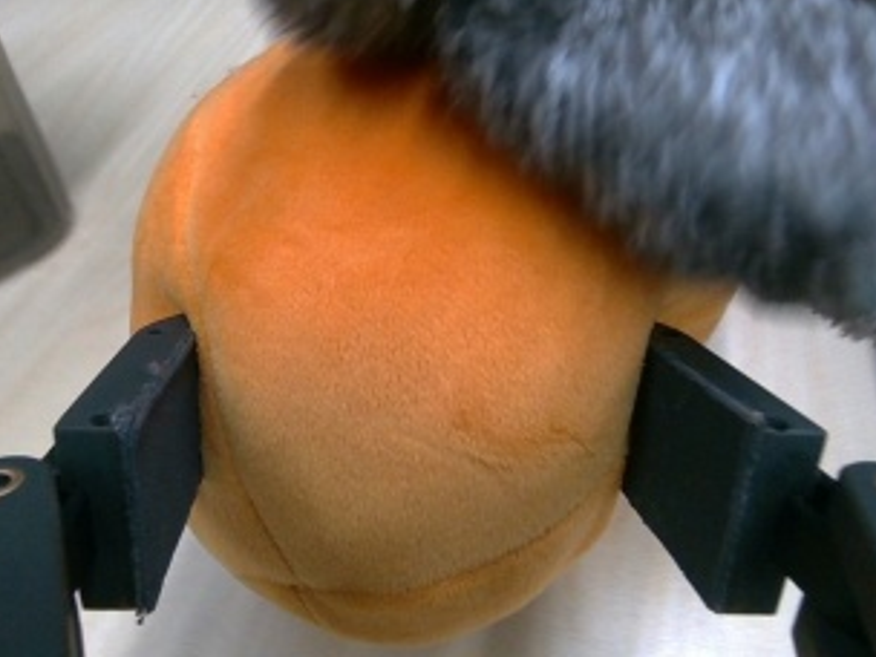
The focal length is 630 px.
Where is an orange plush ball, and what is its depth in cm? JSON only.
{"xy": [413, 304], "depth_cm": 7.1}
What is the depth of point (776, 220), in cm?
7.4
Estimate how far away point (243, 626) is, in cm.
15.5
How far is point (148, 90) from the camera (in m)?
0.341
